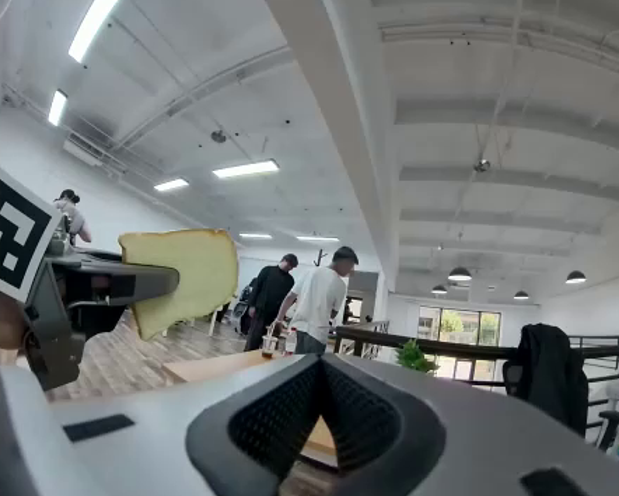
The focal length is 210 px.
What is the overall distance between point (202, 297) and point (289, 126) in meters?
3.612

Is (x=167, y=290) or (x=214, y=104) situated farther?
(x=214, y=104)

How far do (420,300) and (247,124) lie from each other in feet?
25.013

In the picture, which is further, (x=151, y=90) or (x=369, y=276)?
(x=369, y=276)

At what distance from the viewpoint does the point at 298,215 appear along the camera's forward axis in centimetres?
654.2

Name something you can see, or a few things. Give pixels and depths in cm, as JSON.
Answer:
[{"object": "bread", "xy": [182, 282], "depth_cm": 20.6}]

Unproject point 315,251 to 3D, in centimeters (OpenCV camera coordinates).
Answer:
(21.2, 11.8, 710.4)

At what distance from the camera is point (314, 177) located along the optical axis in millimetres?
4496

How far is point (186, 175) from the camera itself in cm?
517.0

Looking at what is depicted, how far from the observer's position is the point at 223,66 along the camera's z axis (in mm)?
1988

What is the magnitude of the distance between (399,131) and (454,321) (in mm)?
6757

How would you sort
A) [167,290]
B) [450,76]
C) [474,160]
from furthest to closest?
[474,160] > [450,76] > [167,290]

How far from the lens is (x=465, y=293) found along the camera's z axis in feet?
21.343

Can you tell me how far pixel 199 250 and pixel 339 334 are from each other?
139.2cm

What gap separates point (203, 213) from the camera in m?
6.625

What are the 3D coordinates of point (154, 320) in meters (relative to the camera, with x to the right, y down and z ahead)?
(-0.161, 0.074, 0.187)

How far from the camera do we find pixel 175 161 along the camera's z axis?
4.558m

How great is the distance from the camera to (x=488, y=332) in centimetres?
578.7
